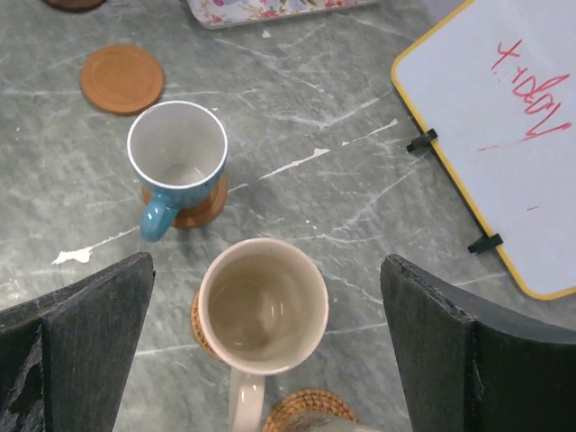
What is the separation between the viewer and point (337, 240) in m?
0.456

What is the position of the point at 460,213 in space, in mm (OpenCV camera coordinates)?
(223, -3, 508)

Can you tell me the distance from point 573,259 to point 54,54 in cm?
63.2

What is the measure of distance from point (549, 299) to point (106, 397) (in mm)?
499

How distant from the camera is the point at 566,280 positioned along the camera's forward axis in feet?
1.462

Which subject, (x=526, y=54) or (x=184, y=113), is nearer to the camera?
(x=184, y=113)

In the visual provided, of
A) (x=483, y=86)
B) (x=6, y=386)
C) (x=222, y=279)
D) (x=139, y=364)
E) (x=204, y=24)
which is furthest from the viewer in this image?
(x=204, y=24)

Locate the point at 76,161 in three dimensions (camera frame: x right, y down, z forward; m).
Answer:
(-0.225, -0.058, 0.409)

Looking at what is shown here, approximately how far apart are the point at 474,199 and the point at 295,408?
1.056ft

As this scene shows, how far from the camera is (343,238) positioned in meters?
0.458

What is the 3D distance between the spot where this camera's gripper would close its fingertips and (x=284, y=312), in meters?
0.236

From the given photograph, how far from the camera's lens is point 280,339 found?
35.3 cm

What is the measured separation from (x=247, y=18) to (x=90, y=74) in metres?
0.212

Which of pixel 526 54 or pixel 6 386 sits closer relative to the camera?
pixel 6 386

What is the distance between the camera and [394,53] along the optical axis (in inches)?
22.05

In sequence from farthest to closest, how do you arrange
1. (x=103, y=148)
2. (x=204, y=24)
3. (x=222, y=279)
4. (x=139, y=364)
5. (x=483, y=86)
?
(x=204, y=24) → (x=483, y=86) → (x=103, y=148) → (x=139, y=364) → (x=222, y=279)

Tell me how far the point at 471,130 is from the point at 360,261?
210 millimetres

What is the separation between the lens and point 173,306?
1.286 ft

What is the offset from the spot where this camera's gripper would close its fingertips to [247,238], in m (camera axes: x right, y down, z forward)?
(-0.036, 0.006, 0.281)

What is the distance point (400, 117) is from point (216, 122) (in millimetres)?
292

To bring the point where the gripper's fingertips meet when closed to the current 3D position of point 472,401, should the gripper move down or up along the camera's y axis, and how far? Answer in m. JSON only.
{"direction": "down", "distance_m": 0.019}

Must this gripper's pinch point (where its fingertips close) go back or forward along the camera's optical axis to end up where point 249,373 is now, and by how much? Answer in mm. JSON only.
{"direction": "forward", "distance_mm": 121}

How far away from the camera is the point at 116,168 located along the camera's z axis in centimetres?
41.7

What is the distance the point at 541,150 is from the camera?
17.27 inches

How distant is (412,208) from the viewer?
0.493m

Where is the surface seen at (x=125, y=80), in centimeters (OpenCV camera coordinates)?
(-18.6, -15.5, 44.1)

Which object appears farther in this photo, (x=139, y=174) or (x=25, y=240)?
(x=25, y=240)
